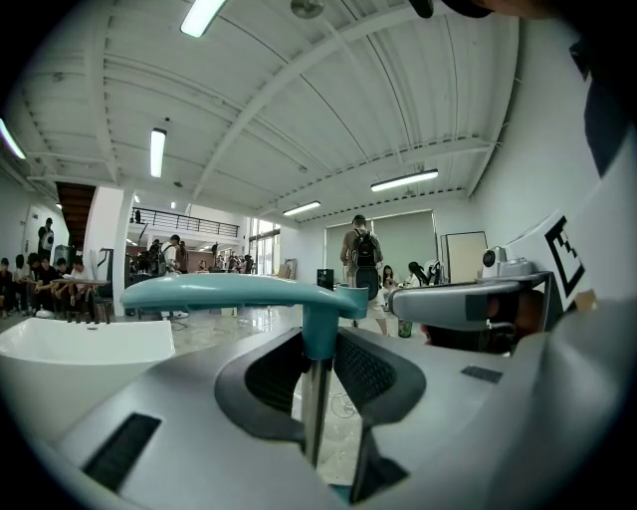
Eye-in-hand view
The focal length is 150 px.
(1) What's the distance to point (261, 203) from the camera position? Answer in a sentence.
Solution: From the lens, point (261, 203) is about 13.3 ft away.
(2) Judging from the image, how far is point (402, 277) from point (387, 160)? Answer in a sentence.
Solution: Measured point to point, point (402, 277) and point (387, 160) are 10.0 ft apart.
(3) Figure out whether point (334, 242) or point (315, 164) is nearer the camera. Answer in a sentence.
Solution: In the depth comparison of point (315, 164) and point (334, 242), the closer one is point (315, 164).
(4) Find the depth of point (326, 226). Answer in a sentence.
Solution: The distance between the lens and point (326, 226) is 17.3 ft.
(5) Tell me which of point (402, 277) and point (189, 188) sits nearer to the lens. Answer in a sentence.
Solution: In the depth comparison of point (402, 277) and point (189, 188), the closer one is point (189, 188).
